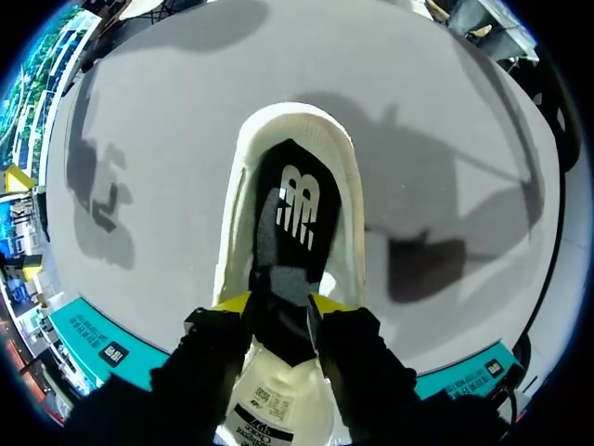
<question>Please verify whether the lens is less than 300 mm from the surface at column 201, row 223.</question>
<answer>Yes</answer>
<question>In terms of distance from the camera, does the surface at column 440, row 240 exceed the surface at column 134, row 297?</question>
<answer>No</answer>
<question>How far into the scene is the surface at column 449, row 166, counting from the camera, in mm?</question>
<answer>Approx. 162 mm</answer>
<question>How far does the surface at column 194, row 165 lie from the point of view of this shot, in mm?</question>
<answer>Approx. 186 mm</answer>
<question>What depth does the camera see the surface at column 215, row 160 at, in mm?</question>
<answer>Approx. 183 mm</answer>
<question>Find the distance between the surface at column 227, row 65 and the camera. Measure in mm.</question>
<answer>Approx. 163 mm</answer>
